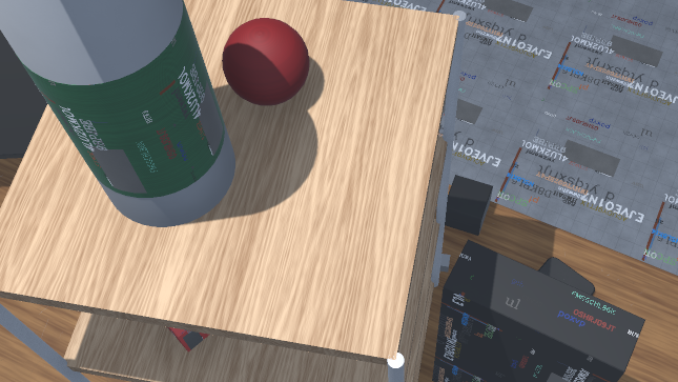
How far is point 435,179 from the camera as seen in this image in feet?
2.449

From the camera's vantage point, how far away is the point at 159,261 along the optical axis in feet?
1.767

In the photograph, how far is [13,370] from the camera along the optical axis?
1.053 metres

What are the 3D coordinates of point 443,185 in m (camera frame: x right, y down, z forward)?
(0.105, -0.005, 0.837)

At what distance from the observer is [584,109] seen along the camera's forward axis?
7.224ft

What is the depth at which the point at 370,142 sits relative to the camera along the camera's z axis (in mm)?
572

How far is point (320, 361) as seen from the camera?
0.672 metres

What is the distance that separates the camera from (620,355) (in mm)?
706

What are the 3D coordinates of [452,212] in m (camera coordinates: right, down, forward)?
(0.146, 0.027, 1.069)

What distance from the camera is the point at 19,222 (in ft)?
1.834

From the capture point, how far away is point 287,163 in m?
0.568
